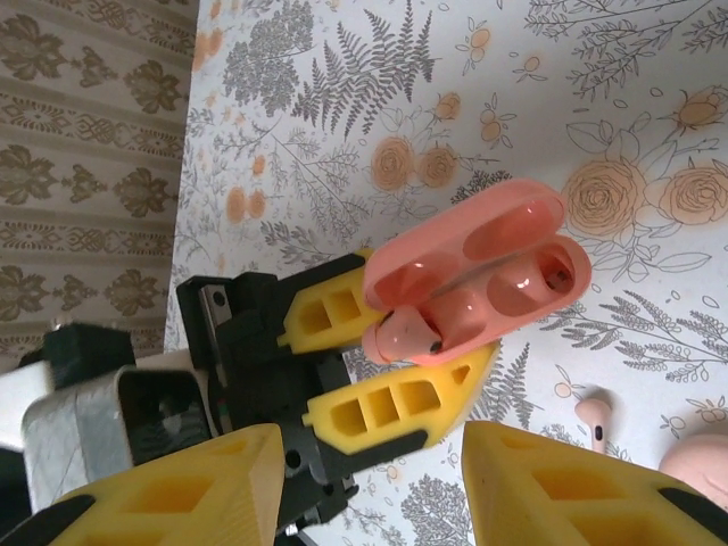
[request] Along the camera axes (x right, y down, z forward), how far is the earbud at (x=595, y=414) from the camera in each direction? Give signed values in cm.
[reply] (11.5, 7.1, 22.1)
